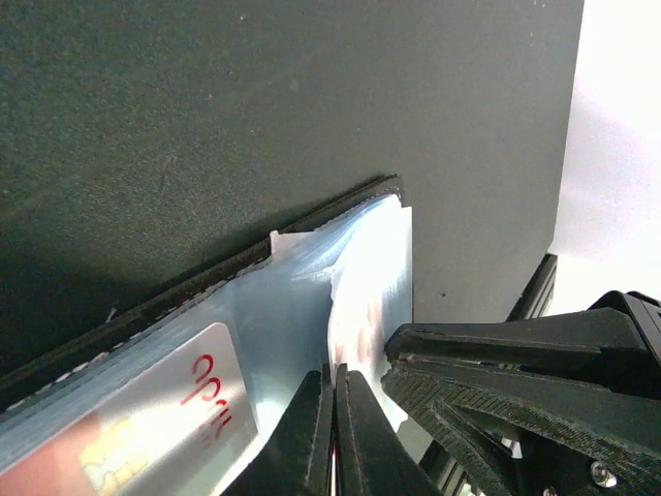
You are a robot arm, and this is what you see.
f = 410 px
How far is the surface at <435, 187> located from the surface at <356, 95>? (in cm) 7.3 centimetres
What's the distance to the surface at <356, 95> from the camera position? (in cm) 12.1 centimetres
Please report the distance between the lens and the surface at <435, 187>. (in cm) 18.1 centimetres
Which of the surface at <247, 345> and the surface at <561, 307> is the camera farther from? The surface at <561, 307>
The surface at <166, 296> is how far from the camera? (in cm) 7.8 centimetres
depth from camera for the surface at <375, 186>
(in cm) 13.6 centimetres
Distance of the surface at <324, 450> from the lens? (in cm) 6.2 centimetres
What's the spatial distance between the surface at <247, 345> and the surface at <324, 450>? (in cm) 3.3 centimetres
